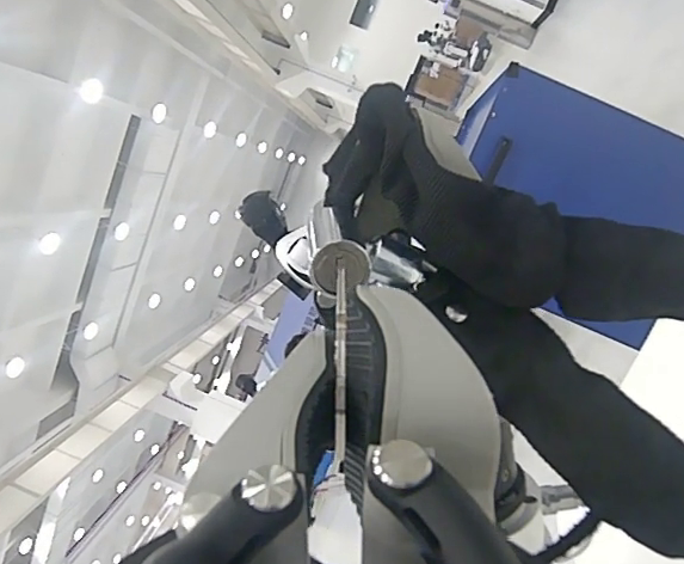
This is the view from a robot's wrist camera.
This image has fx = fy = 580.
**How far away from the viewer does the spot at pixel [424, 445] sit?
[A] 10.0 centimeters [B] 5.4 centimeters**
[A] 10.0 centimeters

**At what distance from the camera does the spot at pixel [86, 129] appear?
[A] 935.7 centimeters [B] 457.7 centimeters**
[B] 457.7 centimeters

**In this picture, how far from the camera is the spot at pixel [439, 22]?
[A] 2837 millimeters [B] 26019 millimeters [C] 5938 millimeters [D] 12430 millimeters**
[C] 5938 millimeters

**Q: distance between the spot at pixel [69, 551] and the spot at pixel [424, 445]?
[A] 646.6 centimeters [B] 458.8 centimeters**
[A] 646.6 centimeters

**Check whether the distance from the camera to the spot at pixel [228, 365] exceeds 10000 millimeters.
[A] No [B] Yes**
[A] No

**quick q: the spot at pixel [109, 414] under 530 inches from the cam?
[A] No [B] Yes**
[B] Yes

